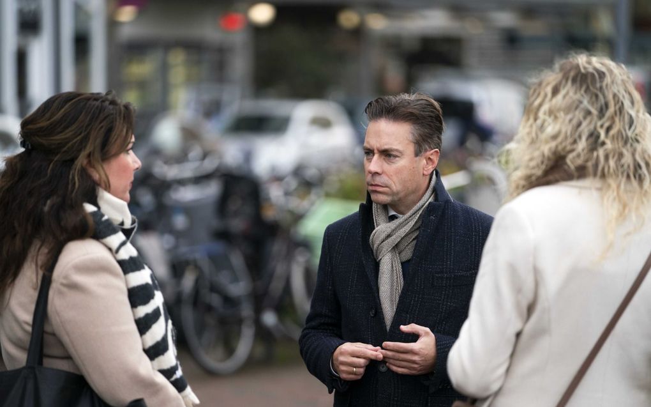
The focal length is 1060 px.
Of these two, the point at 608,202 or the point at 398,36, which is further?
the point at 398,36

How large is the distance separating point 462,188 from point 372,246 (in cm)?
520

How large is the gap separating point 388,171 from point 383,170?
0.05 ft

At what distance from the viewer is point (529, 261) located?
2.61 meters

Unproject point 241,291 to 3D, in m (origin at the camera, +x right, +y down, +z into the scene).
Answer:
(-0.66, 0.69, 8.41)

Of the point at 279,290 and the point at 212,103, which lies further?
the point at 212,103

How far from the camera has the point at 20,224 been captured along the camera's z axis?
3.01 metres

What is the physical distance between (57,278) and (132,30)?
25.2 m

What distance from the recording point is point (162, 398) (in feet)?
9.78

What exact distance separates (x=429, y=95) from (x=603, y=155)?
945 mm

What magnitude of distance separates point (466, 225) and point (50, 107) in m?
1.32

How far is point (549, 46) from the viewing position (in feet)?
41.6

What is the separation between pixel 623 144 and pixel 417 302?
33.2 inches

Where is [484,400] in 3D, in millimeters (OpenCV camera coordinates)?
(409, 508, 2746)

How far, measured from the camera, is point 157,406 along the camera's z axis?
298 cm

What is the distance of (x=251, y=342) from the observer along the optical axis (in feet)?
27.8

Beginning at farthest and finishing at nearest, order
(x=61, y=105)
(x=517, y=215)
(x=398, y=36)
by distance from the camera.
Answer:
(x=398, y=36) > (x=61, y=105) > (x=517, y=215)

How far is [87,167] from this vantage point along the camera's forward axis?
10.1ft

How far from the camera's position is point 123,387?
2.90m

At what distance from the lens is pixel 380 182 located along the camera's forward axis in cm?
330

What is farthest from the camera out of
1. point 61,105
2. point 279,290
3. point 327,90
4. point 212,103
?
point 327,90

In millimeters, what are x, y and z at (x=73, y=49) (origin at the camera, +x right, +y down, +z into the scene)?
(-3525, -2148, 14852)

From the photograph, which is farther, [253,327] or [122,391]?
[253,327]
